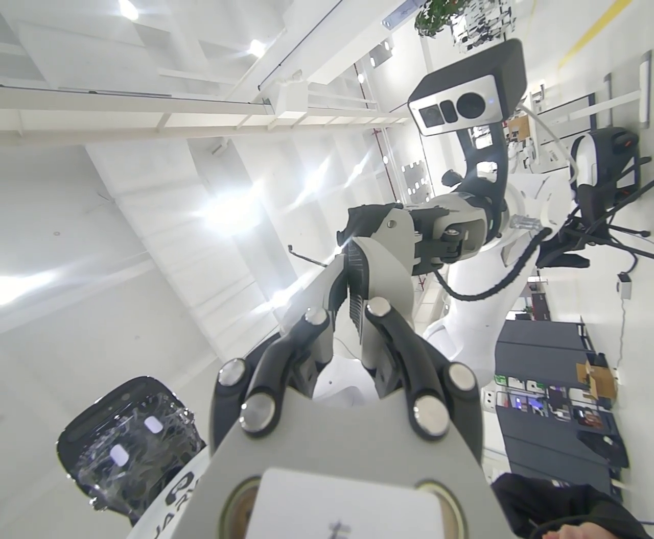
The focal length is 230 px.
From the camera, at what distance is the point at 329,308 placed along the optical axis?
94 millimetres

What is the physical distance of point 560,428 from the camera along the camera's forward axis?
3.502 m

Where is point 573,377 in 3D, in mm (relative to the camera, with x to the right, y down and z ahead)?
(3401, 1888, 3420)

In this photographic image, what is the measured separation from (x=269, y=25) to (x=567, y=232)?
629.5cm

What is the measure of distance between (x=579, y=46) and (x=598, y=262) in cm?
254.2

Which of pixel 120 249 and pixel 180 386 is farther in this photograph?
pixel 180 386

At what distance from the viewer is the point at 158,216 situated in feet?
12.613

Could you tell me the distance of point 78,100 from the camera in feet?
8.389

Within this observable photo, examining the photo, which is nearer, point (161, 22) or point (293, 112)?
point (161, 22)

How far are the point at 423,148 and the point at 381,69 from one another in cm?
246.5

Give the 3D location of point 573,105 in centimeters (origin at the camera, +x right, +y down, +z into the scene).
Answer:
(242.6, -157.0, 243.1)

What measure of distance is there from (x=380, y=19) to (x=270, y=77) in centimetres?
262.4

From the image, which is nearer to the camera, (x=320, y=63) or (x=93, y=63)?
(x=93, y=63)

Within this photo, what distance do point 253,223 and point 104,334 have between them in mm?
2955

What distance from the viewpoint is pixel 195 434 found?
46.7 centimetres

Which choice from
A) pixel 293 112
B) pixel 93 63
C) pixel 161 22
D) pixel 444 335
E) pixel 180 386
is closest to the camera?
pixel 444 335

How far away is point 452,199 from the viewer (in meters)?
0.199

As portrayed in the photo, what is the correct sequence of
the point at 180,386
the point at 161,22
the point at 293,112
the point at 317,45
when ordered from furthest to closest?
the point at 293,112 > the point at 317,45 > the point at 180,386 > the point at 161,22

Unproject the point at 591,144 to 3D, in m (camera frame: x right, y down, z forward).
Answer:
(2.068, -0.910, 1.917)

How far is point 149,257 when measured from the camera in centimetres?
390.0

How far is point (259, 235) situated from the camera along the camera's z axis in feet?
16.702

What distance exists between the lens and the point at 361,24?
4.174 meters

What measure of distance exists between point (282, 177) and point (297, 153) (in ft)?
2.631
